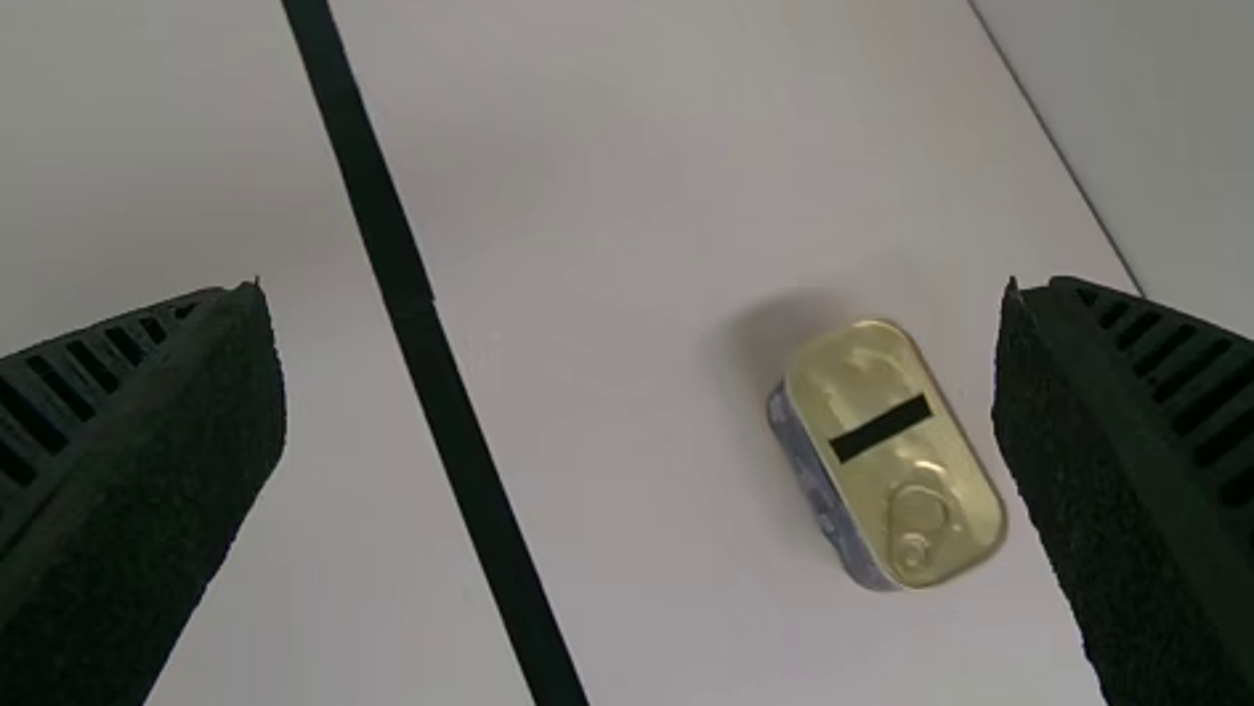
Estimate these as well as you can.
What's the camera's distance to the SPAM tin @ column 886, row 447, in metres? 0.393 metres
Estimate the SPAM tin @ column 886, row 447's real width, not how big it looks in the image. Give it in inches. 2.5 inches
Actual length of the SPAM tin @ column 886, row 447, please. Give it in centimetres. 10.1 centimetres
